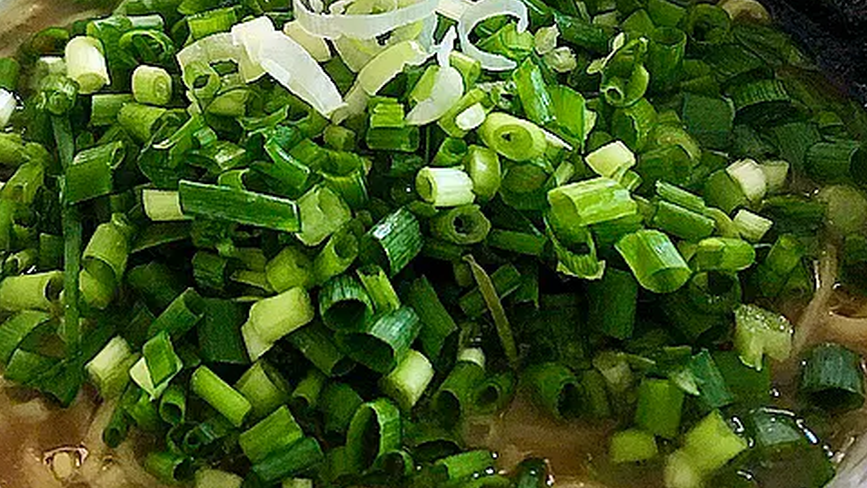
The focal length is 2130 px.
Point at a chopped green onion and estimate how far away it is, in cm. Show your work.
Pixel: (239, 206)
Edge pixels: (179, 194), (298, 219)
Apparent span = √((298 − 179)² + (219 − 194)²) = 122 px
True span ≈ 1.9 cm
Depth = focal length × true span ÷ apparent span = 2130 × 1.9 ÷ 122 = 33.2 cm
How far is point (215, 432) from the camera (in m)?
0.335
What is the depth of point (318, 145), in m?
0.351
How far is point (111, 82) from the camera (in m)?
0.384
